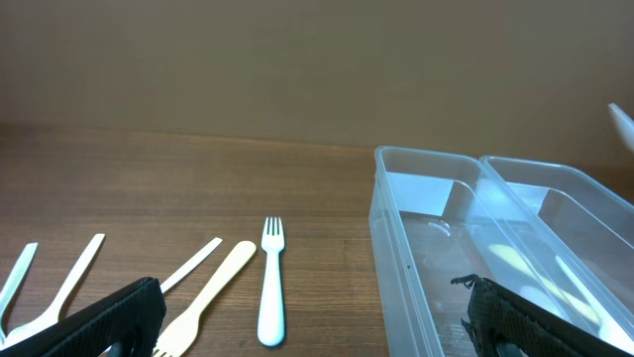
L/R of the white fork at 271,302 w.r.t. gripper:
Left
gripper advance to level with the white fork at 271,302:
14 cm
